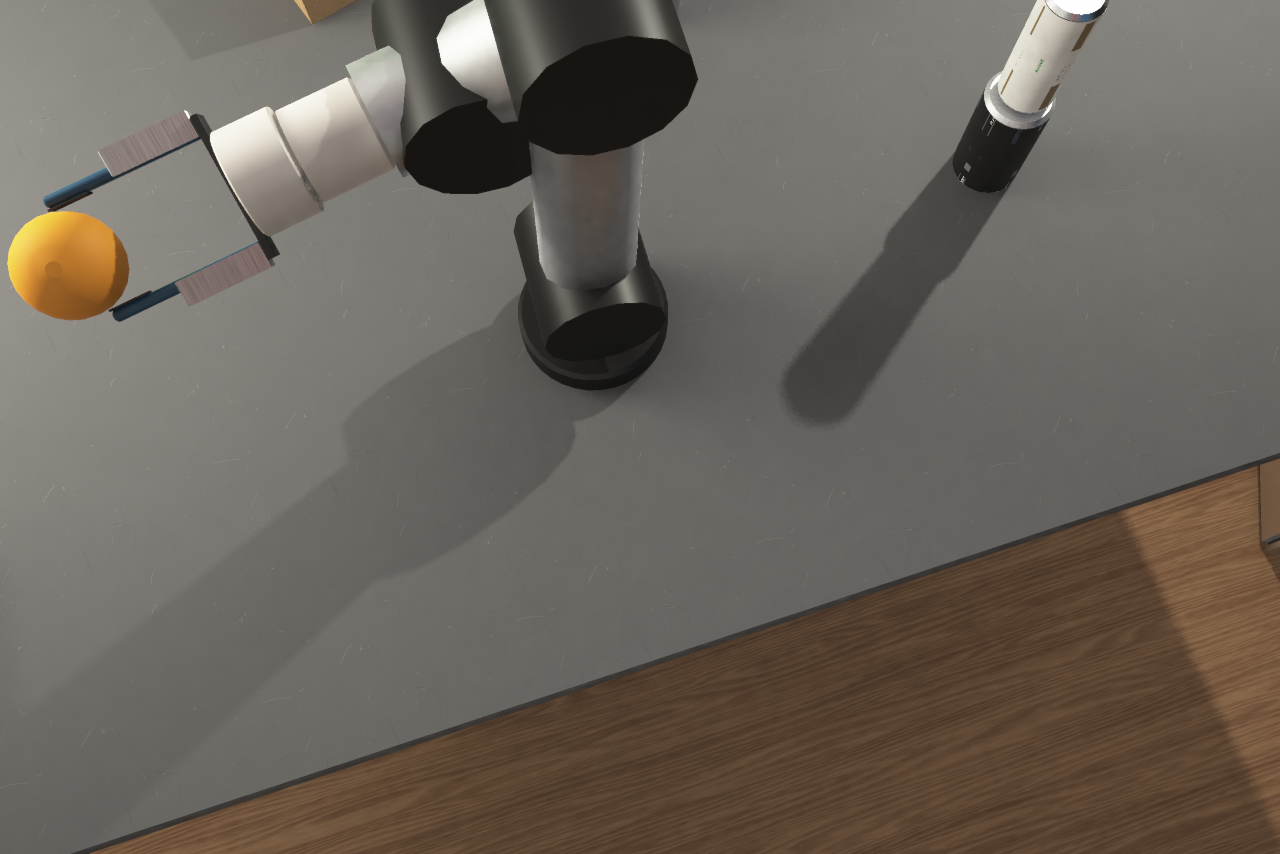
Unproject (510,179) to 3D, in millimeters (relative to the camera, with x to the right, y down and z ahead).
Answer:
(-95, -181, 807)

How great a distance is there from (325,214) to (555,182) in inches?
17.42

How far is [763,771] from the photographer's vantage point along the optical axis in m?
1.809

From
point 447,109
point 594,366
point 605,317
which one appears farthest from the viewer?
point 594,366

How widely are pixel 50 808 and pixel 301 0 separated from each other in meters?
0.822

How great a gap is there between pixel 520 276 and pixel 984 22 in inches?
22.77

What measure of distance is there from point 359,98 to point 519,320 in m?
0.340

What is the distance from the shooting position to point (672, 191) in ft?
3.721

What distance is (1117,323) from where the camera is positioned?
1.083 m

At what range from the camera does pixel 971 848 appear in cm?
176.9

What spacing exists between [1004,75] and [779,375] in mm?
339

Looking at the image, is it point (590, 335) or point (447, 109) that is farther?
point (590, 335)

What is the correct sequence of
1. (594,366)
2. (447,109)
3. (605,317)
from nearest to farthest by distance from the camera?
(447,109) → (605,317) → (594,366)

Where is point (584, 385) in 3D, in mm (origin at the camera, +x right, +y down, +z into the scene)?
(-53, -39, 1049)

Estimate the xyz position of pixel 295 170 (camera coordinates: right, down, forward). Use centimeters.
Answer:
(-23.0, -17.1, 73.8)

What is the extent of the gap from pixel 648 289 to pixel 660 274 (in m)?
0.163

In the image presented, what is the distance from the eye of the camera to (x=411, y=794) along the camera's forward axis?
5.910 feet

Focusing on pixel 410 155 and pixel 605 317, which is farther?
pixel 605 317

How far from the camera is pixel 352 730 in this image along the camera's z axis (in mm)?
965

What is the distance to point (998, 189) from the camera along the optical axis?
1.122 meters

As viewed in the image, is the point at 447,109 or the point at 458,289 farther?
the point at 458,289

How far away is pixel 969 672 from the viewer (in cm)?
185.7

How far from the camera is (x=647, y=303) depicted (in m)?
0.933
